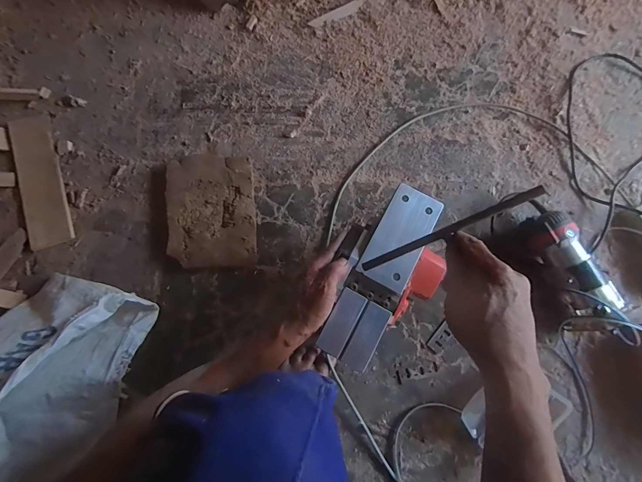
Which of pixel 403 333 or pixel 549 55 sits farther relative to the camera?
pixel 549 55

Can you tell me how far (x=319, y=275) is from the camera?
43.4 centimetres

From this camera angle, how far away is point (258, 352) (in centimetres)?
40.5

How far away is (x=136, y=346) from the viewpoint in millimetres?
518

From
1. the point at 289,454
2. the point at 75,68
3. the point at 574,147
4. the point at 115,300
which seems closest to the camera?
the point at 289,454

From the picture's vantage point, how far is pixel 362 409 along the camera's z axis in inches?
21.73

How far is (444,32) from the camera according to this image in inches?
29.19

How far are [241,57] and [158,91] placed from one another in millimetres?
201

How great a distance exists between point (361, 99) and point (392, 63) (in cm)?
11.9

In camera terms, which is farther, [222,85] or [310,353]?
[222,85]

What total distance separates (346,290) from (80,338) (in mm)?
440

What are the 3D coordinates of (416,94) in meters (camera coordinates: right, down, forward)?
(0.214, -0.329, 0.713)

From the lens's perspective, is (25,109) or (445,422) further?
(25,109)

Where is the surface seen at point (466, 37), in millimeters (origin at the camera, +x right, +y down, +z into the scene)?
(339, -475, 738)

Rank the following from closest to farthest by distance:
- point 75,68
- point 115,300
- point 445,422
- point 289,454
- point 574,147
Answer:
point 289,454
point 115,300
point 445,422
point 574,147
point 75,68

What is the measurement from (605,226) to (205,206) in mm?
773

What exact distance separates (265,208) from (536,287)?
1.745 ft

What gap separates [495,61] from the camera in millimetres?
729

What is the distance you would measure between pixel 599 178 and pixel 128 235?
37.91 inches

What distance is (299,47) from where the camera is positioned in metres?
0.74

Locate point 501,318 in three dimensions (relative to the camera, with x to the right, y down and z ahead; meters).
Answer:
(0.150, 0.065, 0.264)

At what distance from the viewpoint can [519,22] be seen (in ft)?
2.43

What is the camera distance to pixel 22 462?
45.0 centimetres
